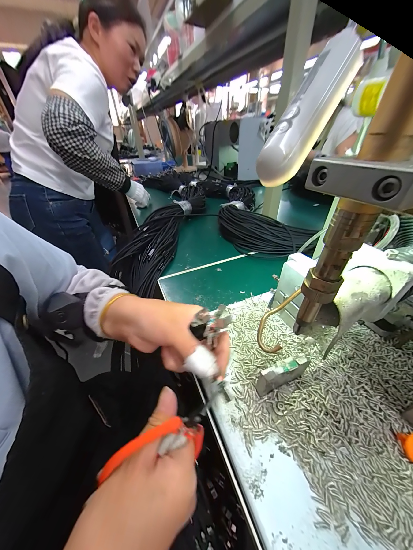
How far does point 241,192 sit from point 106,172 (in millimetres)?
451

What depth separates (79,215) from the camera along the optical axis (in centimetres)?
69.6

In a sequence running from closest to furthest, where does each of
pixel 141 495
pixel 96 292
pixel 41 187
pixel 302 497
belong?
pixel 141 495, pixel 302 497, pixel 96 292, pixel 41 187

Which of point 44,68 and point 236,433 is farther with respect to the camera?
point 44,68

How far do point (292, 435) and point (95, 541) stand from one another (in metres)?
0.151

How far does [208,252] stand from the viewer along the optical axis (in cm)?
46.0

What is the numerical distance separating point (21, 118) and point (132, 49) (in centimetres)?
39.7

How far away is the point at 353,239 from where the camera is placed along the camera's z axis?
8.9cm

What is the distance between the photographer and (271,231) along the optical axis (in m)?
0.428

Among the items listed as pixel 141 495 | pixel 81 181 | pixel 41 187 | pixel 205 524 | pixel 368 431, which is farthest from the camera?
pixel 81 181

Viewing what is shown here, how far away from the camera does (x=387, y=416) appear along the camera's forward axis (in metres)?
0.171

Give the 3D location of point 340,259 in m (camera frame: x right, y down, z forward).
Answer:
(0.071, -0.008, 0.098)

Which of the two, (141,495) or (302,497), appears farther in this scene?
(302,497)

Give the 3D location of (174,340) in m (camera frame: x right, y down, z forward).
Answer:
(-0.029, 0.061, 0.170)

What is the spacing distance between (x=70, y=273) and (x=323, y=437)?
343mm

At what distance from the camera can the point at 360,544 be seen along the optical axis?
0.398ft

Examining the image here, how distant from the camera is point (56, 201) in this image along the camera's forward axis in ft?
1.997

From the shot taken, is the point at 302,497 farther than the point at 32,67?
No

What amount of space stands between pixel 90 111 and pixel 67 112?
86 mm

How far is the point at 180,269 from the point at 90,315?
203 millimetres

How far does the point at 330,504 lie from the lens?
0.440 ft

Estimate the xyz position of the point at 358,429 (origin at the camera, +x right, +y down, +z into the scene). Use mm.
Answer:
(134, 137, 164)

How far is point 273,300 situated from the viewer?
271 mm
